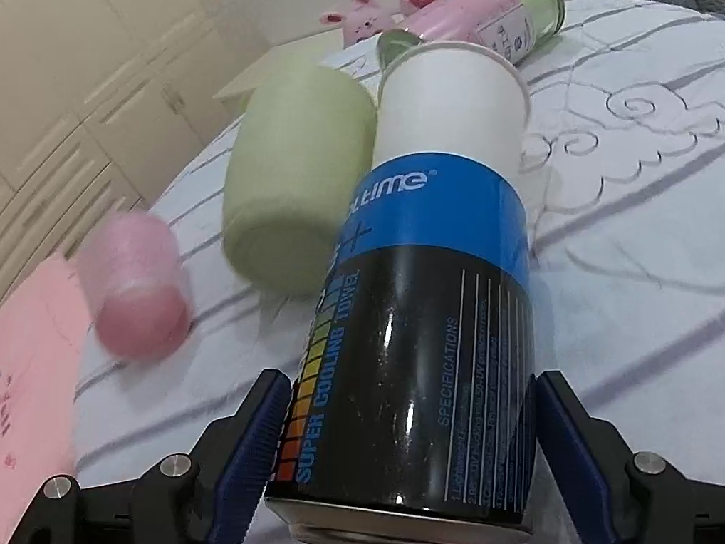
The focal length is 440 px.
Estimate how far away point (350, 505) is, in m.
0.073
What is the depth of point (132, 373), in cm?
20.9
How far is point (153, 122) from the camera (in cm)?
160.4
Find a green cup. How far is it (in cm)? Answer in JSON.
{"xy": [300, 156], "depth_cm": 17.7}
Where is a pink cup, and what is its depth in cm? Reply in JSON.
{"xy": [134, 281], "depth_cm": 18.3}
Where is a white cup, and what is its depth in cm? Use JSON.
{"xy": [454, 98], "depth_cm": 15.6}
